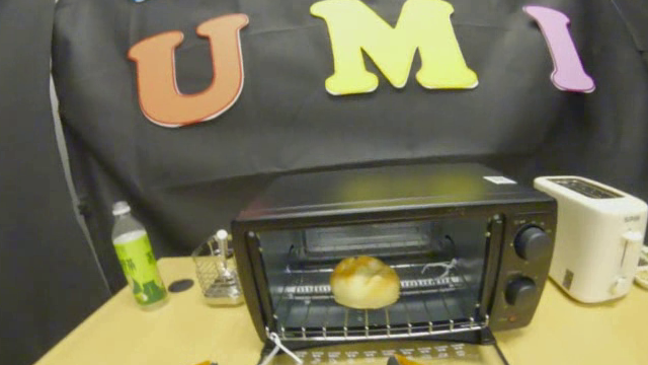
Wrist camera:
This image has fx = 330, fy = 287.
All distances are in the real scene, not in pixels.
**Question:** Compute the norm of the vector from the point at <31, 313> to the point at <362, 145>.
**Answer:** 893 millimeters.

**Question:** what is distance between the point at <537, 117> and the point at <347, 121>
**Answer:** 450 millimeters.

**Question:** How much distance separates the camera from the point at <485, 319>?
**Answer:** 305 millimeters.

**Question:** What is the Euclidean distance between the point at <35, 211> and the point at <126, 95>?
**Answer:** 394 millimeters.

**Question:** I want to know how far the point at <126, 95> is from the camera.
**Answer:** 694 millimeters.

**Question:** Quick one: depth of the point at <362, 145>?
**Answer:** 685 millimeters.

**Question:** the depth at the point at <35, 211>?
**Answer:** 578 millimeters.

